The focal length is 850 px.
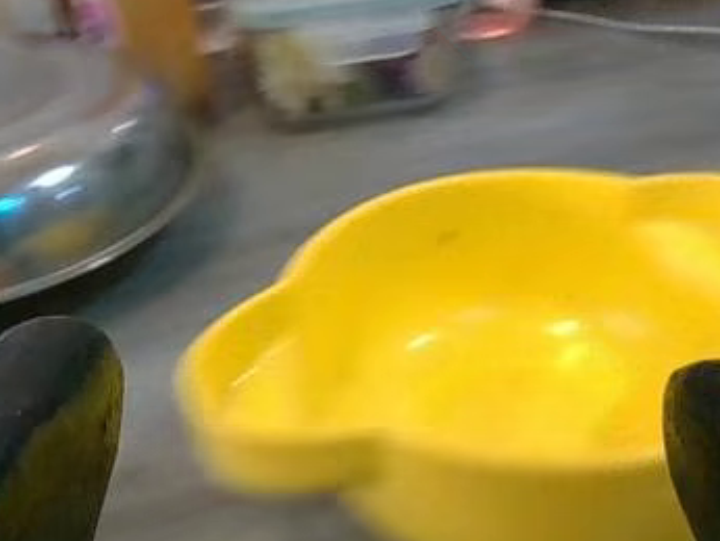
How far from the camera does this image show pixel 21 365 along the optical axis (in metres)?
0.08

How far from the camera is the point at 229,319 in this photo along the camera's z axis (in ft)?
0.58

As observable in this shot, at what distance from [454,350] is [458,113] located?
188 millimetres

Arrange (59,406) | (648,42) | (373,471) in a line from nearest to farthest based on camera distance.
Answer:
(59,406)
(373,471)
(648,42)

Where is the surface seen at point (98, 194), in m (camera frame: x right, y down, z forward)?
(-0.080, -0.023, 0.260)

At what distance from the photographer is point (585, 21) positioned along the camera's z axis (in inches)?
18.55

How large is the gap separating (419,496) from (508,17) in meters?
0.39

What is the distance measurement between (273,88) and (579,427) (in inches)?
9.19

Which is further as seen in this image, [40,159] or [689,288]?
[40,159]

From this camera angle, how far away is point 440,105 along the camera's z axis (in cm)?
38.3

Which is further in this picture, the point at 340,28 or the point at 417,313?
the point at 340,28

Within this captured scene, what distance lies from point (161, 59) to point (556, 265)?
0.694 ft

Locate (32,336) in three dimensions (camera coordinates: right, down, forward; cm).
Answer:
(-3.5, 0.7, 8.9)

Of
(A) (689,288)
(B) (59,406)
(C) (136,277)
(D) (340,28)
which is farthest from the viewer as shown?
(D) (340,28)

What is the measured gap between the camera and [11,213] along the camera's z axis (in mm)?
245

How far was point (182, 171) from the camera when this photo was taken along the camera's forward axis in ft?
0.94

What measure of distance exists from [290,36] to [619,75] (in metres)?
0.15

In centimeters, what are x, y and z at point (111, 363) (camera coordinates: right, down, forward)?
(-2.8, 1.0, 9.4)

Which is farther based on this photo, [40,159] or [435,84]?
[435,84]

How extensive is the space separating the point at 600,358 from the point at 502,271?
0.03 metres

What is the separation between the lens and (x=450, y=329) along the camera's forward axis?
214mm

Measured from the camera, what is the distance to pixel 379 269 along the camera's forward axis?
203 millimetres

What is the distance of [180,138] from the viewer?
0.29 meters
